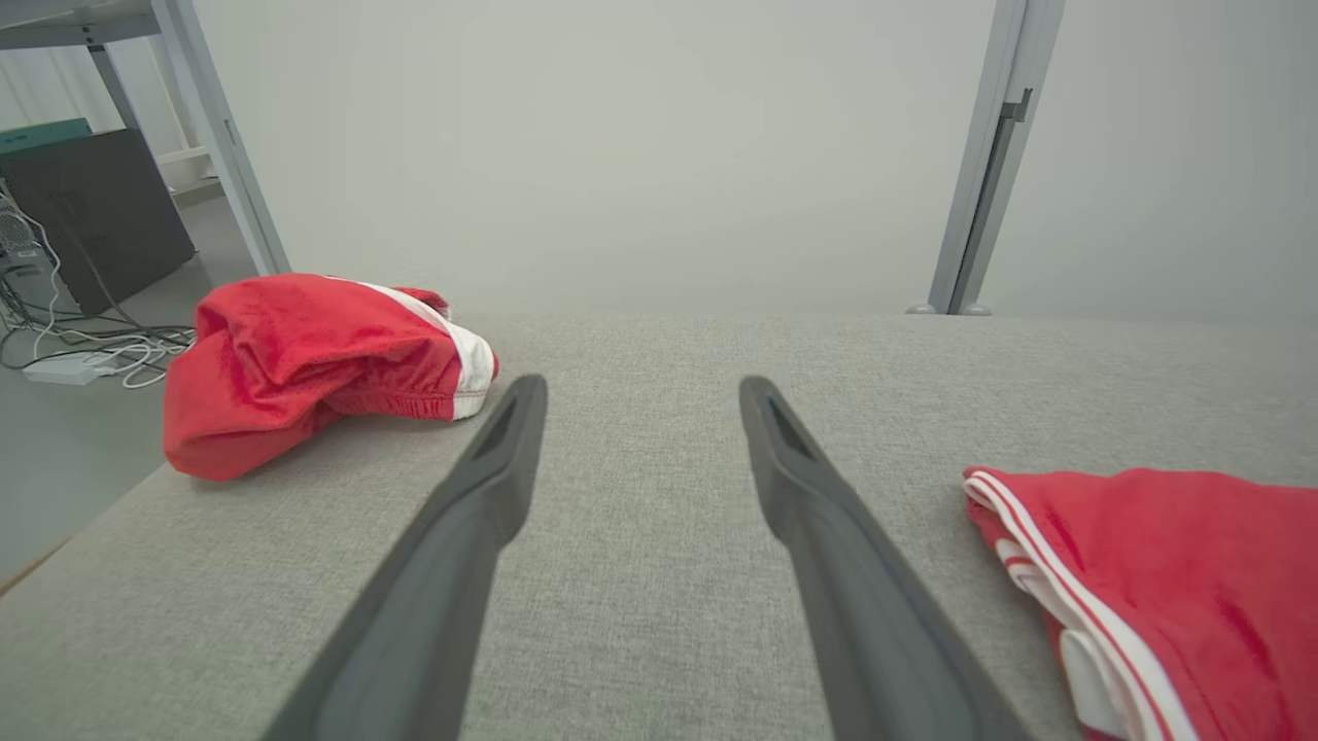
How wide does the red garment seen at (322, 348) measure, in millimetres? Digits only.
84
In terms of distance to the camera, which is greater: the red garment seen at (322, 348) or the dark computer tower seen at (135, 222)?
dark computer tower
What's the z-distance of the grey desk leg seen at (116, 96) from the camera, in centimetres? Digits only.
144.5
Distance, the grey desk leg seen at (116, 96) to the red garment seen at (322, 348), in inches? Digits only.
82.8
